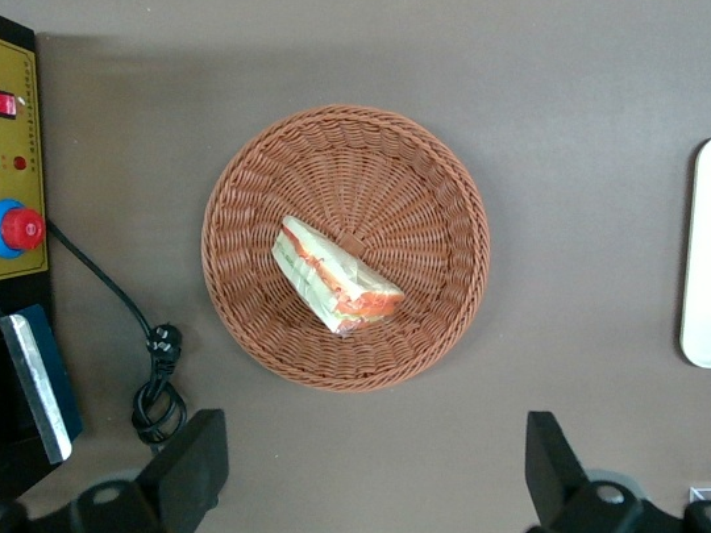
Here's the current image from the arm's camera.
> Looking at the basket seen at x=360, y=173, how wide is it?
28.9 cm
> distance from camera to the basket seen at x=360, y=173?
54.5 cm
